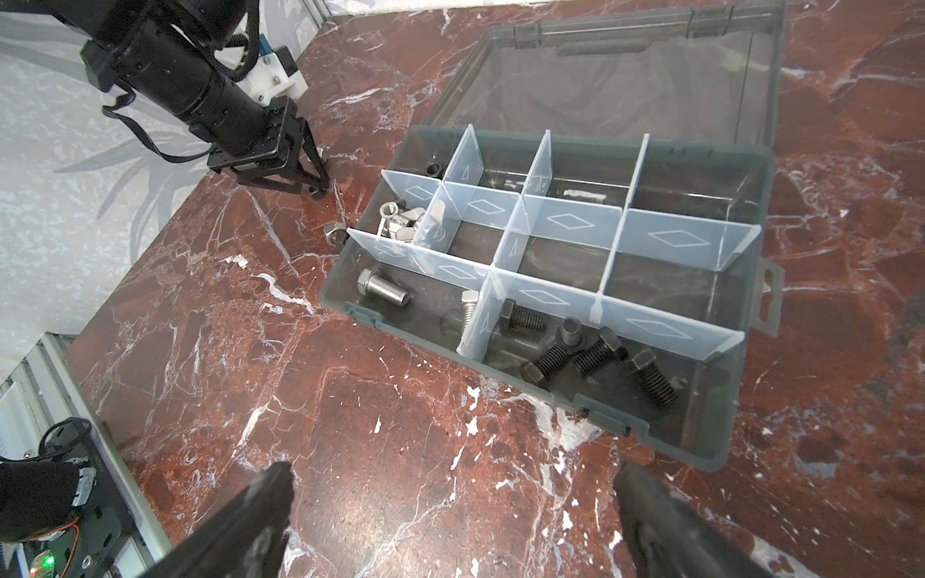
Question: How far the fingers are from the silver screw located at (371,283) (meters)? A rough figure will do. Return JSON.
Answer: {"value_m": 0.24}

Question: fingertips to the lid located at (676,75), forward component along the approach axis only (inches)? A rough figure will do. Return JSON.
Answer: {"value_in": 12}

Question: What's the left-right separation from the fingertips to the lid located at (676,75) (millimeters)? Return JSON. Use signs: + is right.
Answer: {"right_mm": 224}

